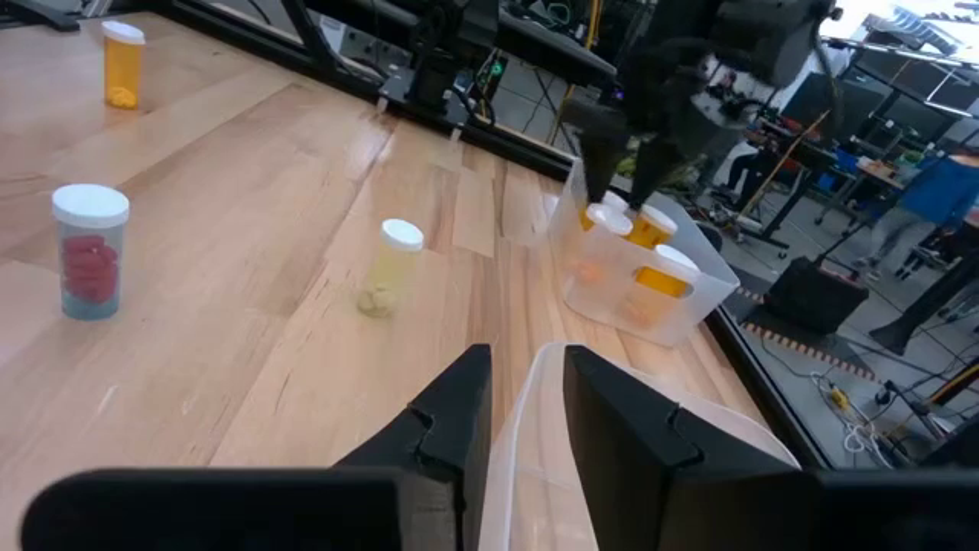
Operator: Wiping the photo from its right edge toward its left edge, which gets reached sooner, the white cap seen at x=89, y=205 or the pale yellow bottle seen at x=403, y=238?
Robot: the pale yellow bottle
Operator: If a grasp were aimed at the exact centre of this view, on which side of the gripper would the white cap seen at x=89, y=205 be, left or right?
Robot: left
